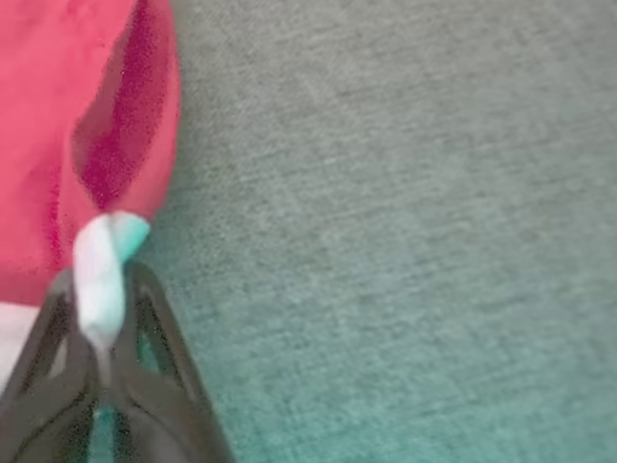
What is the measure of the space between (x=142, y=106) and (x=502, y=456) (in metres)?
0.073

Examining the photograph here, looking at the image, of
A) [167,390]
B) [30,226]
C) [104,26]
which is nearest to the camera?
[167,390]

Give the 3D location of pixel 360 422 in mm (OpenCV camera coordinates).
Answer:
(6, 26, 100)

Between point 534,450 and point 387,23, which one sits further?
point 387,23

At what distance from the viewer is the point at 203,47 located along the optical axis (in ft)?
0.429

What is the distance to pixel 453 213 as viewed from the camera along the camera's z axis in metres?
0.118

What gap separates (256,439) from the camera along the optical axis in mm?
97

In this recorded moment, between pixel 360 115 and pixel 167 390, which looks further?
pixel 360 115

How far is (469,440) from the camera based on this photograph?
0.102m

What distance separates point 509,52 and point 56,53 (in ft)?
0.260

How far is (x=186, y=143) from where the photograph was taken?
119 millimetres

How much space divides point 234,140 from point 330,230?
0.022 meters

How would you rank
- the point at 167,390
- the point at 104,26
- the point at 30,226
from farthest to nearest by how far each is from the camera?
the point at 104,26 > the point at 30,226 > the point at 167,390

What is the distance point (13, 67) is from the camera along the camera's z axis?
0.115 m

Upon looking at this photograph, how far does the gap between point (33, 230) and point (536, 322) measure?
7.3 centimetres

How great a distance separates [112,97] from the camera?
0.114 meters

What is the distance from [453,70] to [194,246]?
5.6 cm

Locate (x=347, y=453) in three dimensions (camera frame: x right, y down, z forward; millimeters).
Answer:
(5, 29, 98)

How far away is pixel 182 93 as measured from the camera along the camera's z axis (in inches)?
4.90

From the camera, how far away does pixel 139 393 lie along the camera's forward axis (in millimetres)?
76

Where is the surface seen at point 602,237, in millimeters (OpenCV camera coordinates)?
(41, 1, 120)

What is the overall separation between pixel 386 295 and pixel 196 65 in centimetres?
5.3

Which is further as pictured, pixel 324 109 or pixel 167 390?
pixel 324 109
